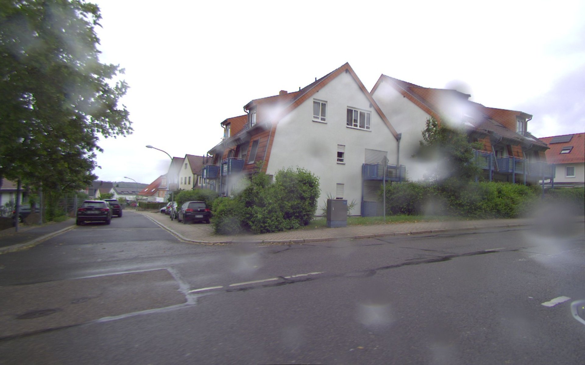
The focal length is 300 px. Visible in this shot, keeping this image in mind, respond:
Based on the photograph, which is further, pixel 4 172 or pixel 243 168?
pixel 243 168

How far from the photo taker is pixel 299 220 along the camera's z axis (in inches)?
488

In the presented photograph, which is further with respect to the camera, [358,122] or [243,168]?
[358,122]

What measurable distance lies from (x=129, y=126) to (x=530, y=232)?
14330mm

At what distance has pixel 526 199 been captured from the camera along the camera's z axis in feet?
62.1

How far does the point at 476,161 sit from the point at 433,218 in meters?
4.74

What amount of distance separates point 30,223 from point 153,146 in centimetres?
968

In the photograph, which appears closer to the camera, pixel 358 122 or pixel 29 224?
pixel 29 224

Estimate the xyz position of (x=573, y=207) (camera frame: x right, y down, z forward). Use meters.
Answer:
(20.51, 1.61, 22.04)

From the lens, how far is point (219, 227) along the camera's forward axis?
12071mm

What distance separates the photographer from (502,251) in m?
7.43

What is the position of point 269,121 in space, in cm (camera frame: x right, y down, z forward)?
(-163, -391, 1932)

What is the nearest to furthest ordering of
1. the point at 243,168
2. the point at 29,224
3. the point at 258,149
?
the point at 29,224 → the point at 258,149 → the point at 243,168

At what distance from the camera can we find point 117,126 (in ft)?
31.1

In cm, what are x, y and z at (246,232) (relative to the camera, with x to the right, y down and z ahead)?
(-182, 175, 1128)

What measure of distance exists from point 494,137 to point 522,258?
21.1m

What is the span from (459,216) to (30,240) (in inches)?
745

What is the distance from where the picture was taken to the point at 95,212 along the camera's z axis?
59.7 feet

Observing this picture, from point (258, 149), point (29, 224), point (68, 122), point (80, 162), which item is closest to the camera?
point (68, 122)

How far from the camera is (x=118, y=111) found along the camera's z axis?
9.32m

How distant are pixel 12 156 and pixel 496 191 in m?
24.8

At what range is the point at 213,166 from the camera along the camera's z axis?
28.5 metres

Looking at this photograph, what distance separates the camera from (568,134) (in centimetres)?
4258
